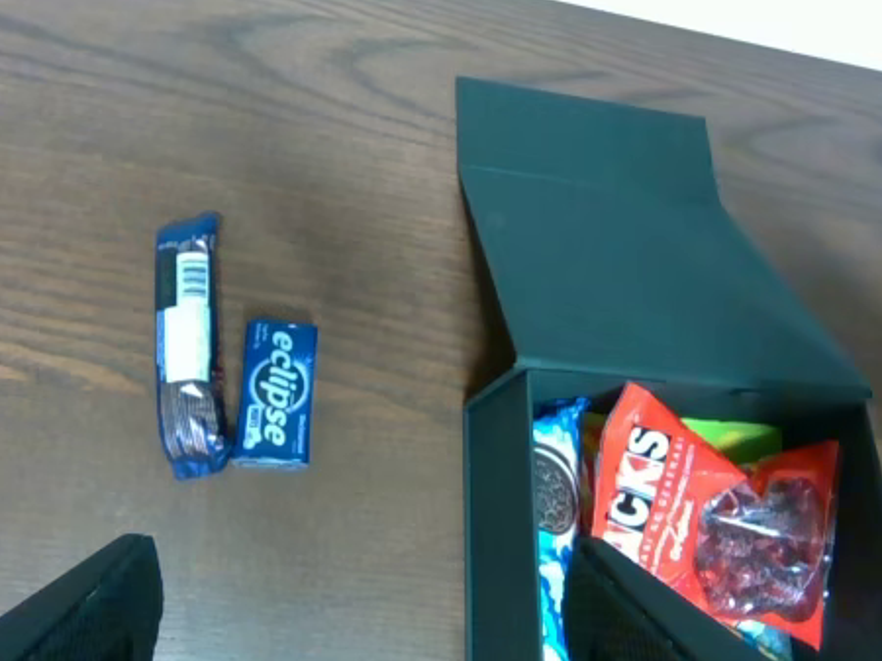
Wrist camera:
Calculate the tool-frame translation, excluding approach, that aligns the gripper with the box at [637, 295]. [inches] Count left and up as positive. [-6.2, -2.4]
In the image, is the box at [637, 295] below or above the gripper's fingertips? above
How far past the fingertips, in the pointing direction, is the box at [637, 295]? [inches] 10.4
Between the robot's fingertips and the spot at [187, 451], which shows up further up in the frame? the spot at [187, 451]
